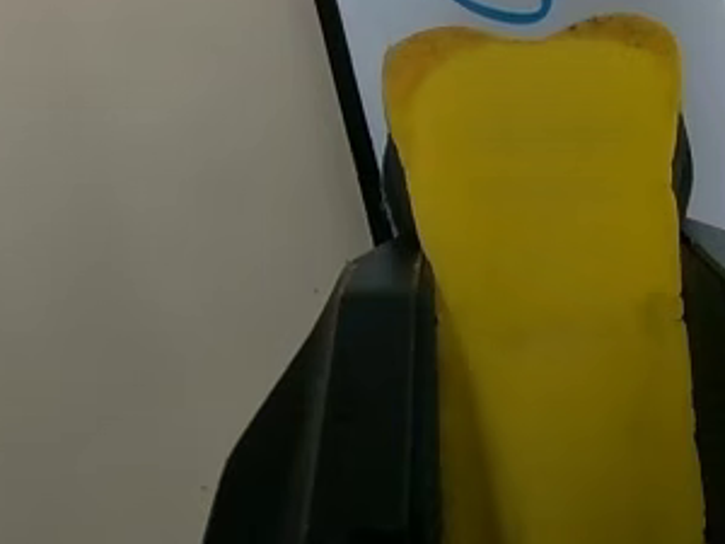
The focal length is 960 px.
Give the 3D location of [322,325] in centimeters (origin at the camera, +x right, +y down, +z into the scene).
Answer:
(-0.3, 0.4, 8.0)

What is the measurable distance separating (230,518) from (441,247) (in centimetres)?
3.0

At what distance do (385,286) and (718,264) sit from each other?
29mm

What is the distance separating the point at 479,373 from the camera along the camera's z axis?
8.1 centimetres

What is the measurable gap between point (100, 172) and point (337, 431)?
5.59 inches

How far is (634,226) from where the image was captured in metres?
0.084

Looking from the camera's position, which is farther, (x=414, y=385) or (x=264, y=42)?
(x=264, y=42)

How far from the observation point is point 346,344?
0.247ft

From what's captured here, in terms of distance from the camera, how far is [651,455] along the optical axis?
0.258 ft

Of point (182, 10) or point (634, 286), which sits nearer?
point (634, 286)

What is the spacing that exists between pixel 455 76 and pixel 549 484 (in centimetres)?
3.7

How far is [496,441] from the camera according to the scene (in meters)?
0.080

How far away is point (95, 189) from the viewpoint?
0.196m

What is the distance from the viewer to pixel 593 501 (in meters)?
0.079

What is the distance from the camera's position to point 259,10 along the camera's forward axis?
20.3 cm

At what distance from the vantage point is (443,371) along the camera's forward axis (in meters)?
0.082

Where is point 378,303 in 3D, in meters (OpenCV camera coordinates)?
(0.001, 0.002, 0.080)

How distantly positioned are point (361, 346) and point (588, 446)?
0.021m

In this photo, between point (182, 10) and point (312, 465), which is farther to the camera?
point (182, 10)

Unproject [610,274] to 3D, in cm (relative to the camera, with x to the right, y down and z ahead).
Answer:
(2.2, 0.0, 8.3)
